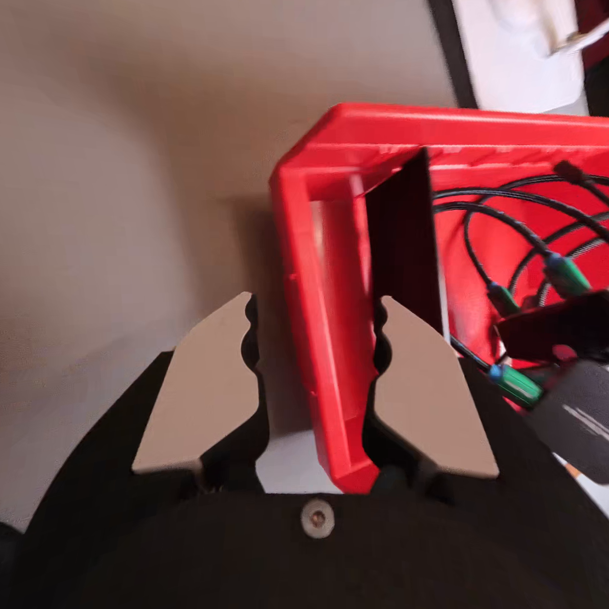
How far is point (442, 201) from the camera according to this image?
0.876ft

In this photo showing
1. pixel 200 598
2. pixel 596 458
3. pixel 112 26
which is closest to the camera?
pixel 200 598

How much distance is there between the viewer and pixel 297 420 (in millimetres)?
235

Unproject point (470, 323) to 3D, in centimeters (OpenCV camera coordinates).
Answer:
(17.1, 2.1, 28.7)

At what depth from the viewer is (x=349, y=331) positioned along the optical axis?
244 mm

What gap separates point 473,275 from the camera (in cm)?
28.5

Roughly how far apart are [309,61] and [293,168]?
0.397ft

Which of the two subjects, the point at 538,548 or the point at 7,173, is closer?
the point at 538,548

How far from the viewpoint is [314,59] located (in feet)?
0.750

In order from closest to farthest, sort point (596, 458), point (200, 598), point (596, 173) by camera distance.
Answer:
point (200, 598)
point (596, 458)
point (596, 173)

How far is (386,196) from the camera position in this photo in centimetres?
20.5

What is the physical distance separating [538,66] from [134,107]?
386mm

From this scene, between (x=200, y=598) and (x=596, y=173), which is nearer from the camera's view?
(x=200, y=598)

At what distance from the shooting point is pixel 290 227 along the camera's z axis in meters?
0.173

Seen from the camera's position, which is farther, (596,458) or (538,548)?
(596,458)

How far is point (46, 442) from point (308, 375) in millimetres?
164

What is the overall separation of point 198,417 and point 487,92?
37.3 centimetres

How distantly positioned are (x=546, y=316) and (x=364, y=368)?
146mm

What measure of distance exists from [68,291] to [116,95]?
12.3 cm

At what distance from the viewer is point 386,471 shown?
58 mm

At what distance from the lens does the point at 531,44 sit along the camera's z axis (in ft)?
0.962

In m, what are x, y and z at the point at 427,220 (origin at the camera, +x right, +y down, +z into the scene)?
(0.075, -0.050, 0.172)

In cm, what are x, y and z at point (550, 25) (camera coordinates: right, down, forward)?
(25.4, -28.6, 29.6)
